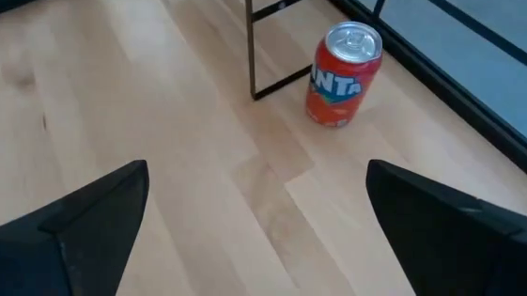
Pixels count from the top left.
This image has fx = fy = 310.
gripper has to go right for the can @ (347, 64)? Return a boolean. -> true
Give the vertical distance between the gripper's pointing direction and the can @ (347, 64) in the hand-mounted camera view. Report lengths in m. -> up 0.009
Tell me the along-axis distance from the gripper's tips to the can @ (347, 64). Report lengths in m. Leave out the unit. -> 0.200
